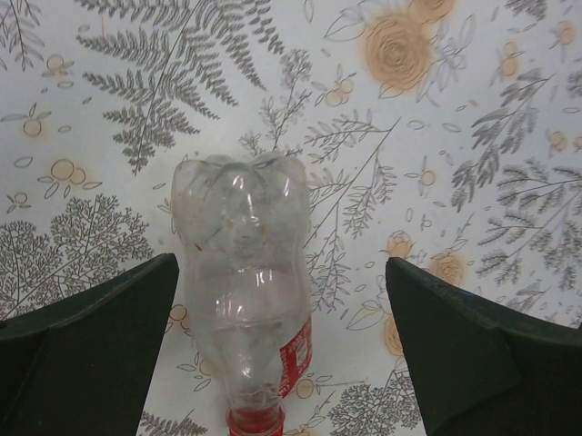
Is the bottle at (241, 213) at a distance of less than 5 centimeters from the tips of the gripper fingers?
Yes
